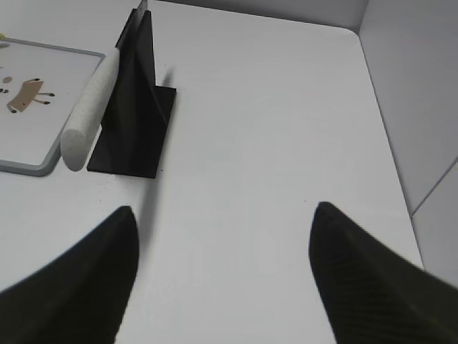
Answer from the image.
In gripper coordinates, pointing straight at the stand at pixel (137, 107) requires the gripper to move down.
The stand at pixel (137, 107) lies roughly 0.312 meters from the fingertips.
